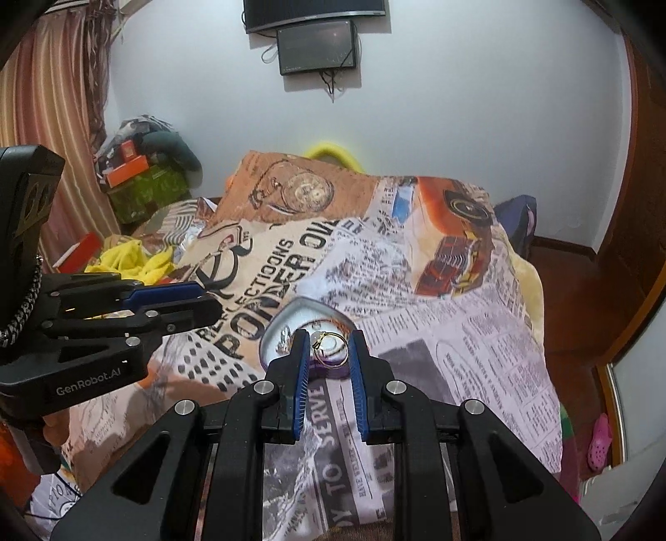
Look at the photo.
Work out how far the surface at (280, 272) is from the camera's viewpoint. ~35.8 centimetres.
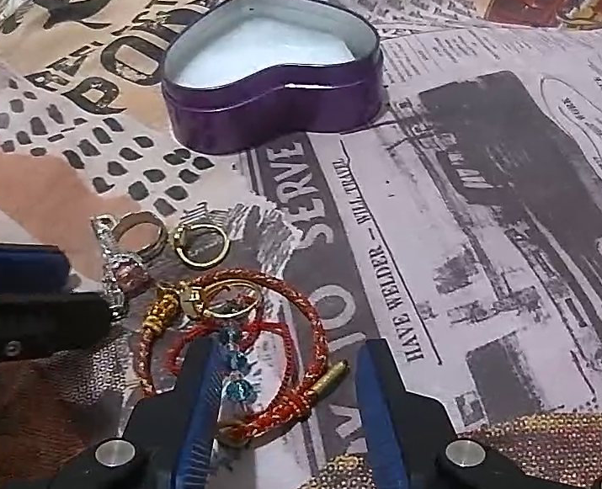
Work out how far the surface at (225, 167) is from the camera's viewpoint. ~21.4 centimetres.
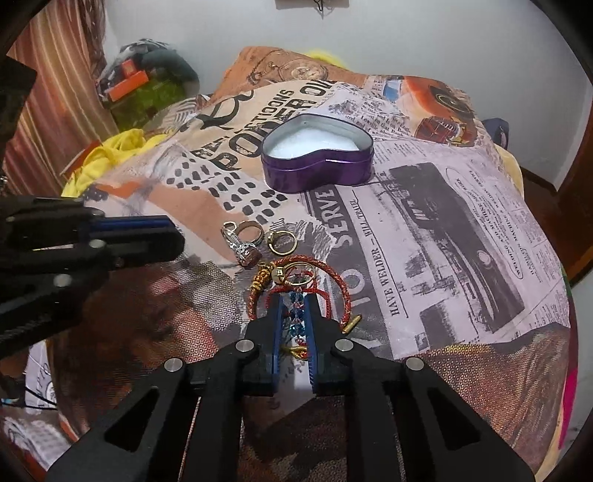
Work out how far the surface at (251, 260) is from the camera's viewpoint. ~14.4 centimetres.
